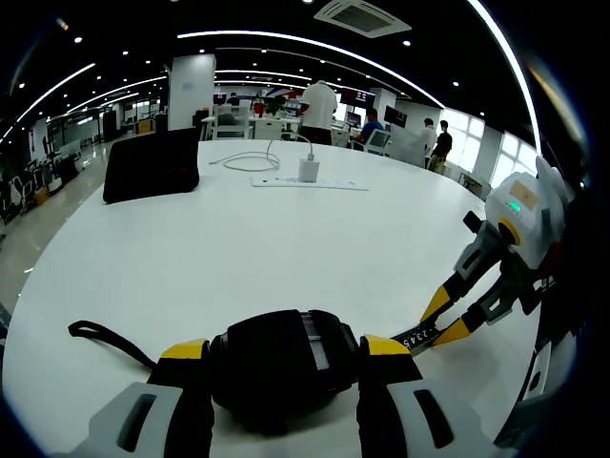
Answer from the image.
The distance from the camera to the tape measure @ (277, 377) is 3 inches.
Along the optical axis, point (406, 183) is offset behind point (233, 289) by 18 inches.
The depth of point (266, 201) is 14 inches.
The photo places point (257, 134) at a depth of 111 inches.
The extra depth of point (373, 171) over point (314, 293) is 19 inches.
